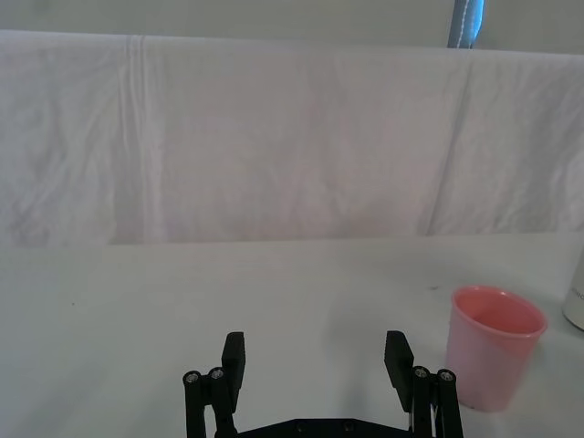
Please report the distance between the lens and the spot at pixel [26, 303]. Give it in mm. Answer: Close to 416 millimeters.
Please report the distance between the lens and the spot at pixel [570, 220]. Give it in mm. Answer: Close to 702 millimeters.
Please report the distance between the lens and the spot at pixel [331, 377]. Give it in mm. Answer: Close to 329 millimeters.
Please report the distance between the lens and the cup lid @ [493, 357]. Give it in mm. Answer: Close to 266 millimeters.
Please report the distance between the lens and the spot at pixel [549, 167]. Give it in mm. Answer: Close to 647 millimeters.
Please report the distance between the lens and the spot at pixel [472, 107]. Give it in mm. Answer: Close to 580 millimeters.
